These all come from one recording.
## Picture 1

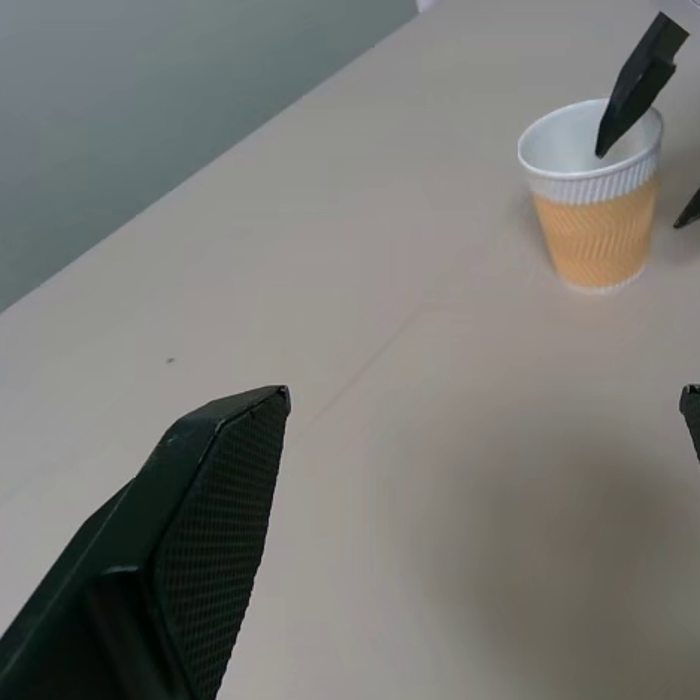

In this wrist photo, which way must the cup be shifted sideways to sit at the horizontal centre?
Left
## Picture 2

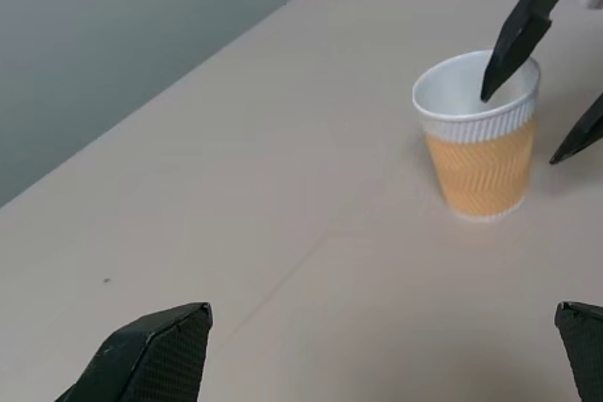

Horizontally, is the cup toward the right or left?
Right
